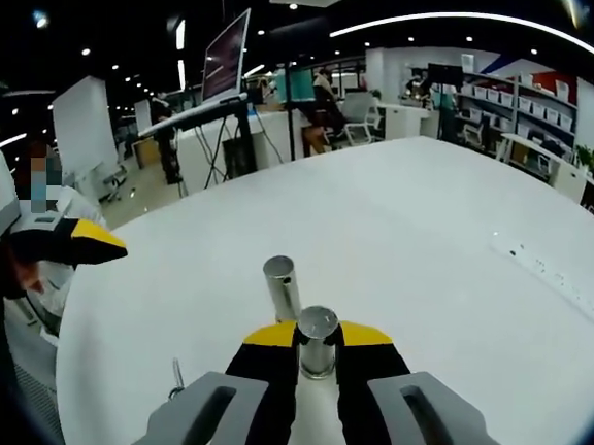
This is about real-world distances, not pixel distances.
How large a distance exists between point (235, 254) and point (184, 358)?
0.132 meters

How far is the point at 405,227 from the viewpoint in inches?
9.98

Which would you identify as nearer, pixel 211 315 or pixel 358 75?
pixel 211 315

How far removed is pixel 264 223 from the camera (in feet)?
0.960

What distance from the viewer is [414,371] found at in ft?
0.359

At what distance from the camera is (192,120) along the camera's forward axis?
0.417 meters

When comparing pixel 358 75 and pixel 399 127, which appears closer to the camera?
pixel 399 127

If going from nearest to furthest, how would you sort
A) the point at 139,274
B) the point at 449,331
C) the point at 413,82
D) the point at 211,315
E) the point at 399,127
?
the point at 449,331 < the point at 211,315 < the point at 139,274 < the point at 399,127 < the point at 413,82

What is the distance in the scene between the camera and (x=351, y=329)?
9.5 centimetres

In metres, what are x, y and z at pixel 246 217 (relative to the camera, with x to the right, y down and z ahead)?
(-0.072, -0.007, 0.310)

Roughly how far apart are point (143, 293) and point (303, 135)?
6.597 ft

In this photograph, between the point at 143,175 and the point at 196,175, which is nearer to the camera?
the point at 196,175

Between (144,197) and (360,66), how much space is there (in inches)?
217.94

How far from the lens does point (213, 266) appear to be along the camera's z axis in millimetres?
228

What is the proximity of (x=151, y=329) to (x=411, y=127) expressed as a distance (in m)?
3.561

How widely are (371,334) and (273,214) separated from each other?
0.788 ft

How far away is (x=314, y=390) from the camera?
112 mm

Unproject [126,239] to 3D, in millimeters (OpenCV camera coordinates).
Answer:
(-301, 28, 296)

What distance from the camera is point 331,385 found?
114 mm

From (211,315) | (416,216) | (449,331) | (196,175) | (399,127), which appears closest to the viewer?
(449,331)

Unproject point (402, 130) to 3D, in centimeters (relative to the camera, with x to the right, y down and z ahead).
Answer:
(156.6, -139.5, 278.6)

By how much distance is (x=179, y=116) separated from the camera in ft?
1.202

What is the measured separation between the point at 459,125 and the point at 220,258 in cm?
463.1
